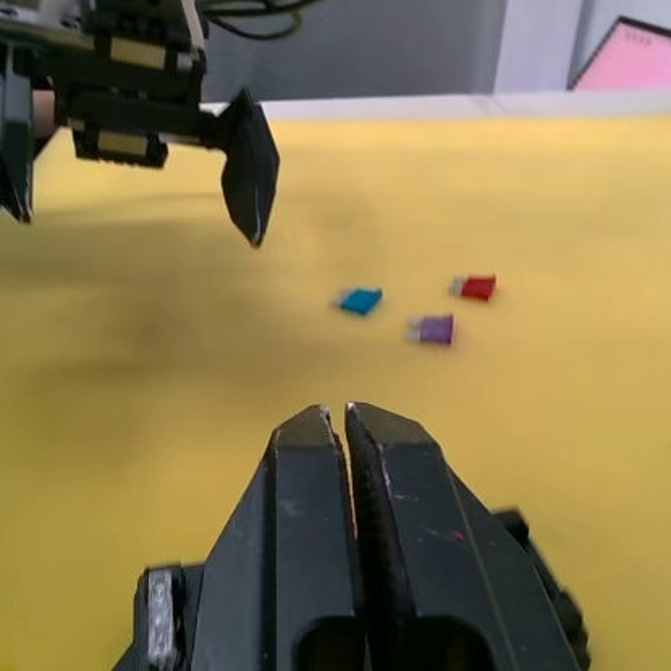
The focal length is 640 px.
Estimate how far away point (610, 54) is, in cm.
115.6
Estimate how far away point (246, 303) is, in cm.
28.4
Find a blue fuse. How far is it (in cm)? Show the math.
Position in the image: (358, 301)
Edge pixels: (335, 302), (377, 302)
Size in pixels = 377 - 335 = 42 px
Actual size ≈ 1.8 cm
Distance from the camera = focal length × actual size / size in pixels = 640 × 1.8 / 42 = 27.4 cm
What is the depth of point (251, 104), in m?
0.241
